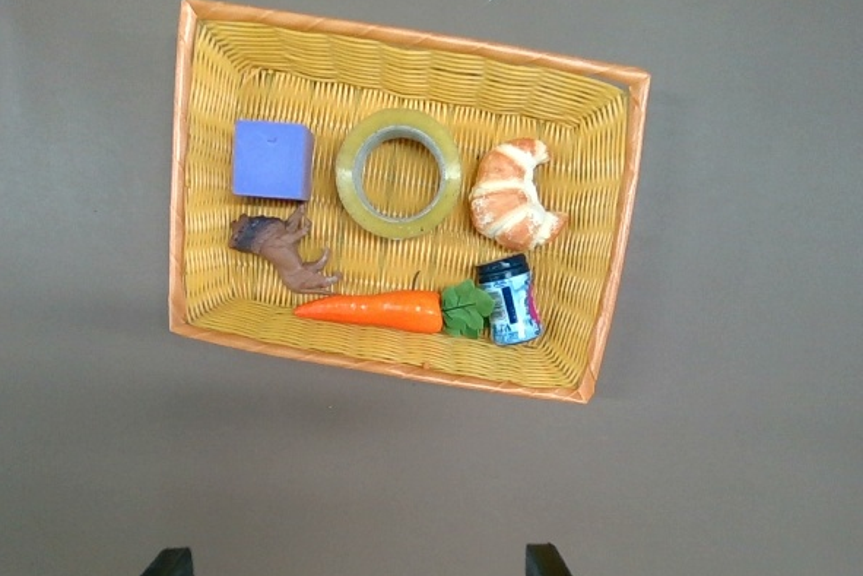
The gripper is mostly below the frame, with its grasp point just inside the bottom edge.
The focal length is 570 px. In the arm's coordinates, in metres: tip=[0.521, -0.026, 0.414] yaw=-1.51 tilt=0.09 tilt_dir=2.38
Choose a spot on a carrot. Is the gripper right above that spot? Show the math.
Carrot: at (411, 310)
Where the gripper would land: (412, 337)
Gap right in the image ≈ -0.001 m
Gap up in the image ≈ 0.026 m
Image right, in the arm's axes = (cos(yaw), sin(yaw)) = (cos(-1.51), sin(-1.51)) = (0.061, -0.998)
Image up, in the arm's axes = (-sin(yaw), cos(yaw)) = (0.998, 0.061)
Move = gap right * image right + gap up * image up = -0.001 * (0.061, -0.998) + 0.026 * (0.998, 0.061) = (0.026, 0.003) m
Goal = tip + move = (0.521, -0.026) + (0.026, 0.003) = (0.547, -0.023) m
Distance to move = sqrt(0.026^2 + 0.003^2) = 0.026 m
Lined up (within 0.02 m)? 0.026 >= 0.02, so no
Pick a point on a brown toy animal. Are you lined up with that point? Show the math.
Brown toy animal: at (273, 237)
Where the gripper would land: (412, 337)
Gap right in the image ≈ -0.129 m
Gap up in the image ≈ 0.096 m
Image right, in the arm's axes = (cos(yaw), sin(yaw)) = (cos(-1.51), sin(-1.51)) = (0.061, -0.998)
Image up, in the arm's axes = (-sin(yaw), cos(yaw)) = (0.998, 0.061)
Move = gap right * image right + gap up * image up = -0.129 * (0.061, -0.998) + 0.096 * (0.998, 0.061) = (0.088, 0.135) m
Goal = tip + move = (0.521, -0.026) + (0.088, 0.135) = (0.609, 0.109) m
Distance to move = sqrt(0.088^2 + 0.135^2) = 0.161 m
Lined up (within 0.02 m)? 0.161 >= 0.02, so no
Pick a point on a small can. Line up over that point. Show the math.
Small can: at (504, 279)
Where the gripper would land: (412, 337)
Gap right in the image ≈ 0.085 m
Gap up in the image ≈ 0.056 m
Image right, in the arm's axes = (cos(yaw), sin(yaw)) = (cos(-1.51), sin(-1.51)) = (0.061, -0.998)
Image up, in the arm's axes = (-sin(yaw), cos(yaw)) = (0.998, 0.061)
Move = gap right * image right + gap up * image up = 0.085 * (0.061, -0.998) + 0.056 * (0.998, 0.061) = (0.061, -0.081) m
Goal = tip + move = (0.521, -0.026) + (0.061, -0.081) = (0.582, -0.107) m
Distance to move = sqrt(0.061^2 + (-0.081)^2) = 0.101 m
Lined up before moving (within 0.02 m)? 0.101 >= 0.02, so no
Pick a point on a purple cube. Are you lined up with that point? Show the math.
Purple cube: at (273, 152)
Where the gripper would land: (412, 337)
Gap right in the image ≈ -0.117 m
Gap up in the image ≈ 0.167 m
Image right, in the arm's axes = (cos(yaw), sin(yaw)) = (cos(-1.51), sin(-1.51)) = (0.061, -0.998)
Image up, in the arm's axes = (-sin(yaw), cos(yaw)) = (0.998, 0.061)
Move = gap right * image right + gap up * image up = -0.117 * (0.061, -0.998) + 0.167 * (0.998, 0.061) = (0.160, 0.127) m
Goal = tip + move = (0.521, -0.026) + (0.160, 0.127) = (0.681, 0.101) m
Distance to move = sqrt(0.160^2 + 0.127^2) = 0.204 m
Lined up (within 0.02 m)? 0.204 >= 0.02, so no
